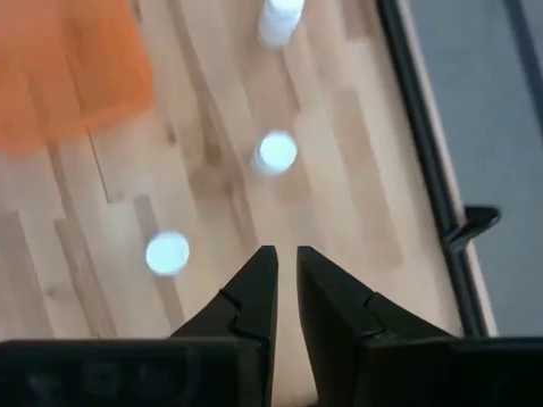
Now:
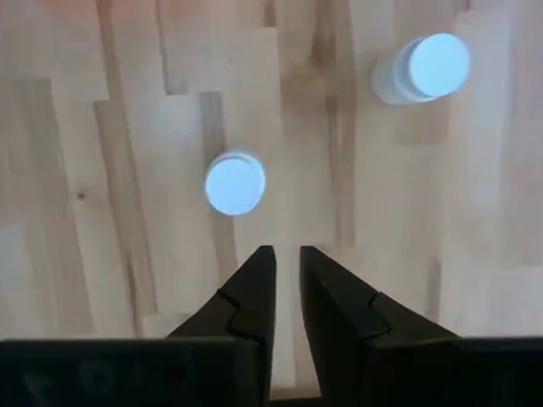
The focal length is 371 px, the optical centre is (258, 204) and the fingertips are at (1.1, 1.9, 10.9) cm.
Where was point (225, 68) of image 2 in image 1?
[148, 177]
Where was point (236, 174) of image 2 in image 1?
[166, 245]
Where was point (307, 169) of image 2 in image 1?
[221, 235]
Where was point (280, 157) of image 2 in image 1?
[198, 230]
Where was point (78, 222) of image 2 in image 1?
[50, 314]
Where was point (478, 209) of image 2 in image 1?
[346, 236]
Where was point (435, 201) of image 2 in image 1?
[316, 237]
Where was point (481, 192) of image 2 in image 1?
[344, 223]
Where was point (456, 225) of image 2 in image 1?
[335, 251]
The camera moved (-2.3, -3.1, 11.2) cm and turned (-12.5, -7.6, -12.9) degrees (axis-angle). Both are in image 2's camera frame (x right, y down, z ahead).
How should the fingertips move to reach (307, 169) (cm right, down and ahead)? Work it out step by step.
Match in image 1: (221, 235)
Lens distortion: small
With the camera's turn undone = (221, 235) rotated by (12.5, 7.6, 12.9) degrees = (273, 151)
Parallax in x = 273 − 307 = -34 px
Pixels from centre = 273 − 258 = 15 px
Depth = (focal length × move right − pixels from centre × move ahead) / parallax = (371 × (-2.3) − 15 × 11.2) / (-34) = (-853.3 − 168) / (-34) = -1021.3 / (-34) = 30.0 cm
Right of the camera = (x − centre x) × depth / focal length = (307 − 258) × 30.0 / 371 = 4.0 cm
Down from the camera = (y − centre y) × depth / focal length = (169 − 204) × 30.0 / 371 = -2.8 cm
From the fingertips = (right, down, depth) − fingertips = (4.0, -2.8, 30.0) − (1.1, 1.9, 10.9) = (2.9, -4.7, 19.1) cm
Would closing now pinch that exact spot? no
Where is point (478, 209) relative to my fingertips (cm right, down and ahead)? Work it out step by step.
Match in image 1: (346, 236)
Lens distortion: small
With the camera's turn undone = (346, 236) rotated by (12.5, 7.6, 12.9) degrees = (399, 180)
Parallax in x = 399 − 478 = -79 px
Pixels from centre = 399 − 258 = 141 px
Depth = (focal length × move right − pixels from centre × move ahead) / parallax = (371 × (-2.3) − 141 × 11.2) / (-79) = (-853.3 − 1579.2) / (-79) = -2432.5 / (-79) = 30.8 cm
Right of the camera ≈ 18.5 cm
Down from the camera ≈ 0.5 cm
From the fingertips = (right, down, depth) − fingertips = (18.5, 0.5, 30.8) − (1.1, 1.9, 10.9) = (17.4, -1.4, 19.9) cm
Would closing now pinch that exact spot? no
